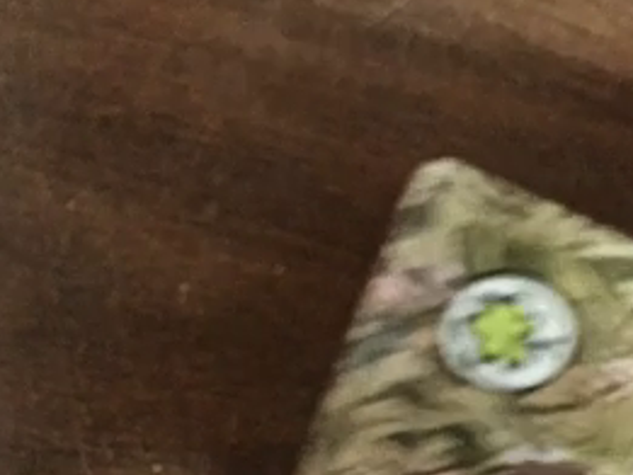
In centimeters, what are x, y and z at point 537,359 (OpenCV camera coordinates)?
(2.5, 1.4, 8.9)

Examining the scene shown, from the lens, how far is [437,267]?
0.315 ft

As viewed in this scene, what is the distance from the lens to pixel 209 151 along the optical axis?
96mm

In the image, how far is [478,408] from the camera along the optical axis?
0.090 meters

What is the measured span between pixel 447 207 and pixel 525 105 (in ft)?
0.060

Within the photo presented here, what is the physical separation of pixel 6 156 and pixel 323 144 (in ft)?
0.124

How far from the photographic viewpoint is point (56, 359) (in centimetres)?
9.6

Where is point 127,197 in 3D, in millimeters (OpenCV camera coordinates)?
(-22, -5, 95)

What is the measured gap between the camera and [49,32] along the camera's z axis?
9.0cm

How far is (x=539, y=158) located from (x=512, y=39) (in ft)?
0.053

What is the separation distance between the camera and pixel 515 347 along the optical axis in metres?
0.090

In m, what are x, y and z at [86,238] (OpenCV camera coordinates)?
(-0.027, 0.000, 0.094)

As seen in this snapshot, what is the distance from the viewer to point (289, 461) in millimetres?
104

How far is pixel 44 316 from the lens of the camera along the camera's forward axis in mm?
95

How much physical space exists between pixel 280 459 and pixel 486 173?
0.046m

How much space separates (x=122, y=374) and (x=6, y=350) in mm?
15

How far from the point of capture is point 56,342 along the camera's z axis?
0.096 meters
